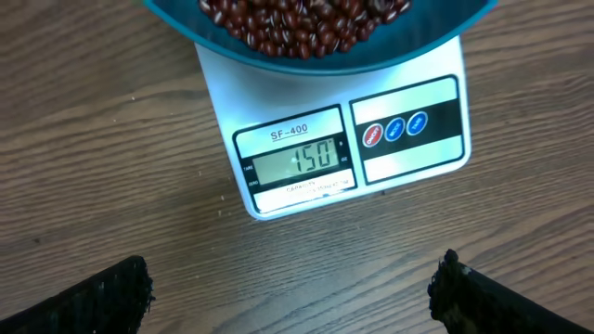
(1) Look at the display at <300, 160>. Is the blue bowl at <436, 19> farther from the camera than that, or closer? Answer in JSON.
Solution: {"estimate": "closer"}
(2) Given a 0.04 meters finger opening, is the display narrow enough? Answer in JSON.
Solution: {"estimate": true}
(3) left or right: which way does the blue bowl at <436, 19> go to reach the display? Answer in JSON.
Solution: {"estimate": "left"}
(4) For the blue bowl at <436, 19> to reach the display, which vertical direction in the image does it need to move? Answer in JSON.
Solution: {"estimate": "down"}
